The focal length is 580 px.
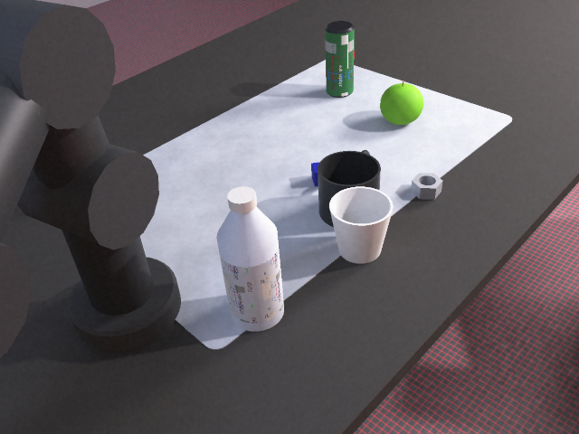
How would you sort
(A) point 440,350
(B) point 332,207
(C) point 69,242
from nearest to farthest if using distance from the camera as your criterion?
(C) point 69,242 < (B) point 332,207 < (A) point 440,350

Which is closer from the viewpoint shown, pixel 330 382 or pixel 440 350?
pixel 330 382

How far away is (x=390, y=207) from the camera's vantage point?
0.747 metres

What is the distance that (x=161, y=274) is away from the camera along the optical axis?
73.1 cm

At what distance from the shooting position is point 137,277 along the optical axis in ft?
2.187

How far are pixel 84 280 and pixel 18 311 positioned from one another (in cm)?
25.2

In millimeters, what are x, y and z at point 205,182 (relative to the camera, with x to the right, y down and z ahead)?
(-136, -57, 943)

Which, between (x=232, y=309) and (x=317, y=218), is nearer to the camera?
(x=232, y=309)

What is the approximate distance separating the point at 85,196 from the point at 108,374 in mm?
231

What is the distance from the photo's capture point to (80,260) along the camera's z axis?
0.631 metres

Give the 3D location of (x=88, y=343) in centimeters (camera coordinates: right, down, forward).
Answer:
(-24.0, 15.1, 68.5)

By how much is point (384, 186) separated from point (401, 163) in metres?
0.070

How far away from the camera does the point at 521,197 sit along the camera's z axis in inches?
34.21

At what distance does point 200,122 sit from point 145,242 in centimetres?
34.4

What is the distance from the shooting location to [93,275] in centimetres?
64.1

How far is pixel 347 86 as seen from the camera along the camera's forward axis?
3.676ft

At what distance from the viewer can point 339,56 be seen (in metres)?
1.078
